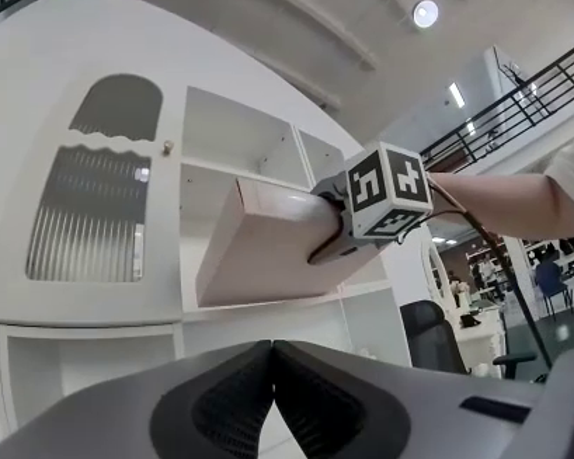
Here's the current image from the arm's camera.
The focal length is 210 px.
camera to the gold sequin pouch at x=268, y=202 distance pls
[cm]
This image doesn't seem to have a gold sequin pouch in it.
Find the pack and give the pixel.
x=268, y=250
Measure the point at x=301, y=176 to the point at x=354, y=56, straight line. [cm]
513.7 centimeters
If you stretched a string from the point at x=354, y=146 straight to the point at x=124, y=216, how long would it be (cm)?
184.9 centimeters
